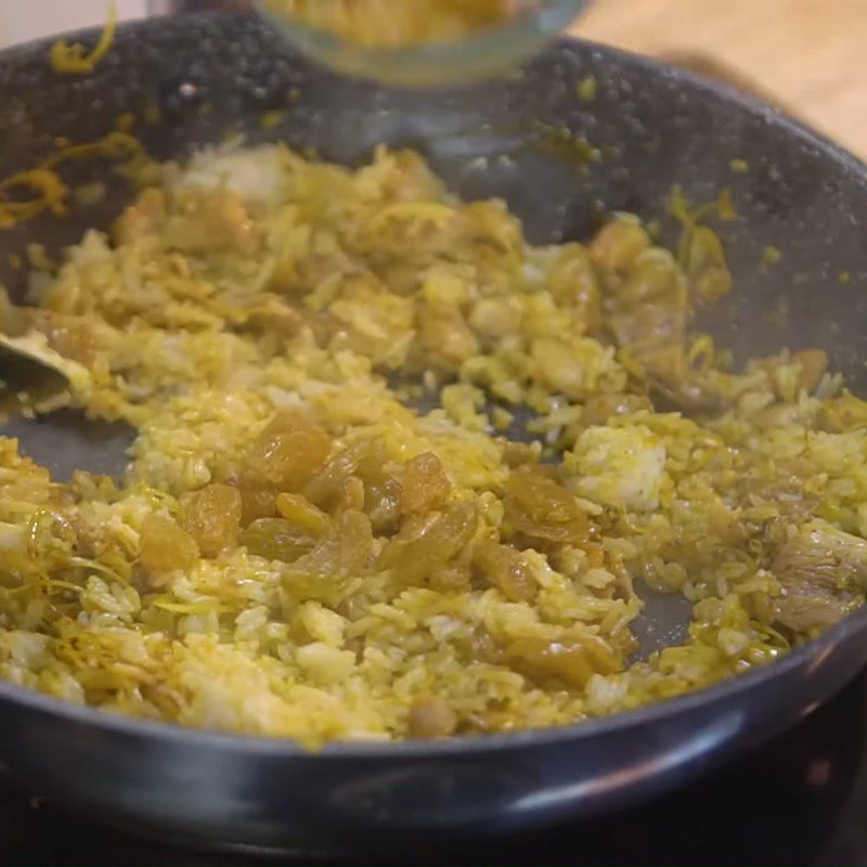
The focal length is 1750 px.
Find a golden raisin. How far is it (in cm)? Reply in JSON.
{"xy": [563, 659], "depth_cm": 35.1}
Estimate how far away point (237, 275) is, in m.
0.455
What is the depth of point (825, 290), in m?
0.424
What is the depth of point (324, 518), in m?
0.377
